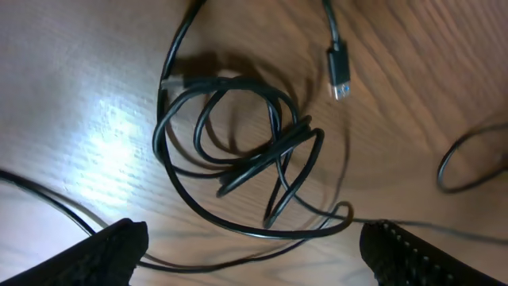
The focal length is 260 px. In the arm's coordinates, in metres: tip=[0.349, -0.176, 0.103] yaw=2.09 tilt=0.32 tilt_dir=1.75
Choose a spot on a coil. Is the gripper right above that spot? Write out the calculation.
Coil: pixel (237, 151)
Spot straight below the gripper: (209, 112)
Gap right in the picture ≈ 0.021 m
Gap up in the picture ≈ -0.040 m
Picture right, in the arm's axes = (cos(yaw), sin(yaw)) = (cos(2.09), sin(2.09)) = (-0.496, 0.868)
Picture up, in the arm's axes = (-sin(yaw), cos(yaw)) = (-0.868, -0.496)
Move = gap right × picture right + gap up × picture up = 0.021 × (-0.496, 0.868) + (-0.040) × (-0.868, -0.496) = (0.024, 0.038) m
Goal = tip + move = (0.349, -0.176) + (0.024, 0.038) = (0.373, -0.138) m
Distance to move = √(0.024² + 0.038²) = 0.045 m
Lined up (within 0.02 m)? 0.045 ≥ 0.02, so no
